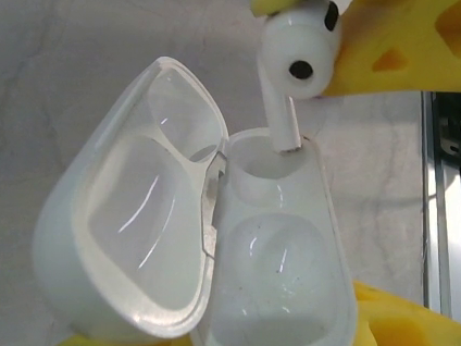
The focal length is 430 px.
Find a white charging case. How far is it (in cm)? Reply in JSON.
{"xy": [179, 229], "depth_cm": 6.0}
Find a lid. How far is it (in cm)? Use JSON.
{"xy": [126, 234], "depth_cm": 5.3}
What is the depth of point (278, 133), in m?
0.077
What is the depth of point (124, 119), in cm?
6.4
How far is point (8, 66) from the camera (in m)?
0.338
